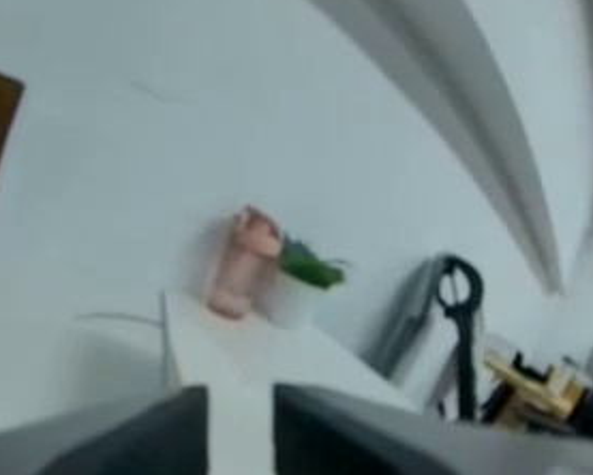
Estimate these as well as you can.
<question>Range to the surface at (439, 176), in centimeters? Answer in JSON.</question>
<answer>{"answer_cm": 91.1}</answer>
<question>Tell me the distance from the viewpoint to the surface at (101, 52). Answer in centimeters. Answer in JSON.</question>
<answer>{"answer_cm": 33.3}</answer>
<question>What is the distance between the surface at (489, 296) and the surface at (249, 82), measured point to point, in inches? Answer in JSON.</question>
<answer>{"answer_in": 64.9}</answer>
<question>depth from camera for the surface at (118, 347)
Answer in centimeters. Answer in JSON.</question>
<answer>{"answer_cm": 30.1}</answer>
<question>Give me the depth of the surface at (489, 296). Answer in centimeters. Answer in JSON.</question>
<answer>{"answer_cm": 159.9}</answer>
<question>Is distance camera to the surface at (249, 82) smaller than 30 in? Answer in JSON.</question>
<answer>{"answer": true}</answer>
